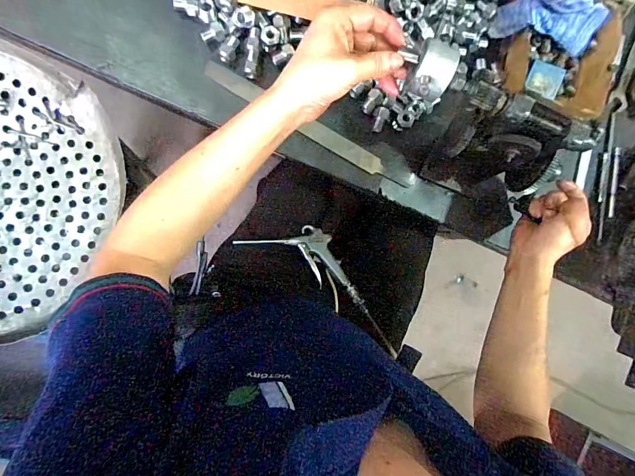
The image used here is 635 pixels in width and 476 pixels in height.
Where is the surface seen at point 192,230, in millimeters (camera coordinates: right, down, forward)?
(-116, -7, 331)

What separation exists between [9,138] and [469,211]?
0.633 metres

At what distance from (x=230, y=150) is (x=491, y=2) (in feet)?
1.468

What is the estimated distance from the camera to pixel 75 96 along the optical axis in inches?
17.81

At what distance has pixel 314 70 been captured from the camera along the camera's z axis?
11.36 inches

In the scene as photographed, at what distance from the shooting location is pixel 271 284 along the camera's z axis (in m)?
0.581

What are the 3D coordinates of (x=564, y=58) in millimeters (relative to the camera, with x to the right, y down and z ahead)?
(359, -262, 515)

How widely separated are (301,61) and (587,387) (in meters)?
1.897

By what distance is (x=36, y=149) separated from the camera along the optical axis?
1.543 feet

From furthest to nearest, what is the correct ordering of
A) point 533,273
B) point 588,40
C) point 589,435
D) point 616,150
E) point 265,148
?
1. point 589,435
2. point 616,150
3. point 588,40
4. point 533,273
5. point 265,148

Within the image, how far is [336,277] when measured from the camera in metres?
0.608

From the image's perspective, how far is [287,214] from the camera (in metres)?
0.627

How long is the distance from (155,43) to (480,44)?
1.431ft

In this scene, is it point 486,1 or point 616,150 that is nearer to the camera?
point 486,1

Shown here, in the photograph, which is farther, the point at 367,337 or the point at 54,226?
the point at 367,337

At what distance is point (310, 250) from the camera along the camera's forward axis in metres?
0.614

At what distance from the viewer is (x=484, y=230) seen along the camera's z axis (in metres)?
0.515

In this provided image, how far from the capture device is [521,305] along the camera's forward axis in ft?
1.443

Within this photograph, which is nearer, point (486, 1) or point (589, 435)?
point (486, 1)

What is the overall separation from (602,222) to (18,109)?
84.8 cm

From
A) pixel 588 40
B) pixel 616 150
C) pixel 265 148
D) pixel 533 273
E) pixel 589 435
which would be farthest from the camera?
pixel 589 435

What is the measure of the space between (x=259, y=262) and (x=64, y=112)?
0.334 metres

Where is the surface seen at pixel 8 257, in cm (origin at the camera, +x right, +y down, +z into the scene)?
(-40.1, 2.6, 45.9)
